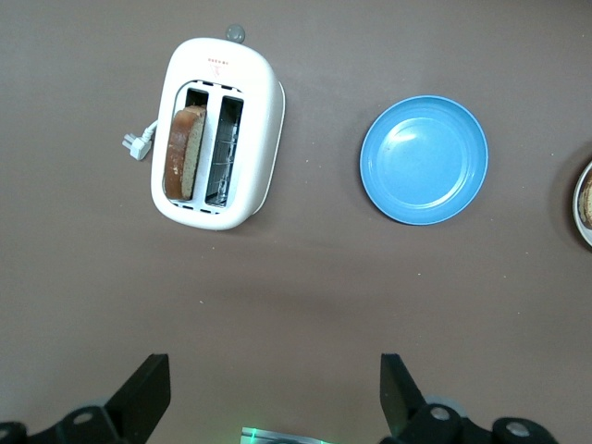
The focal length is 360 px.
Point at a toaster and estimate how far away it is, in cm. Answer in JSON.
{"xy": [220, 76], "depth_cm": 40.2}
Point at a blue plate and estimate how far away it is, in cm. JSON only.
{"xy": [424, 148], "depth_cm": 56.2}
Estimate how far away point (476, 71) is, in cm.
54.9
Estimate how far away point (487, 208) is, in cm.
58.7
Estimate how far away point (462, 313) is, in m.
0.620
